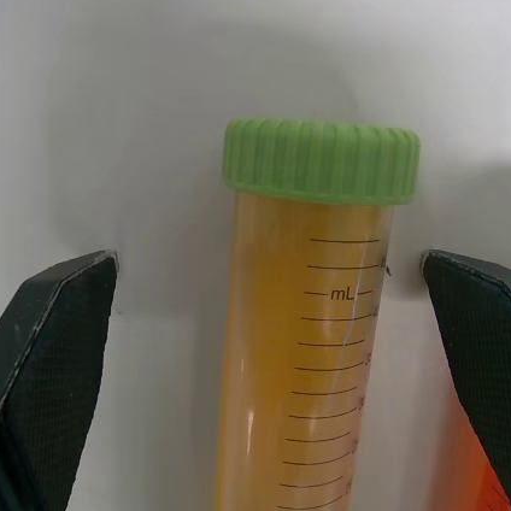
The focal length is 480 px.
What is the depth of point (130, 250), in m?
0.103
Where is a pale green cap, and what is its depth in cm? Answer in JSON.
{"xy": [303, 160], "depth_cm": 7.8}
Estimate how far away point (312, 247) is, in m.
0.082
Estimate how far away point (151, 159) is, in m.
0.099
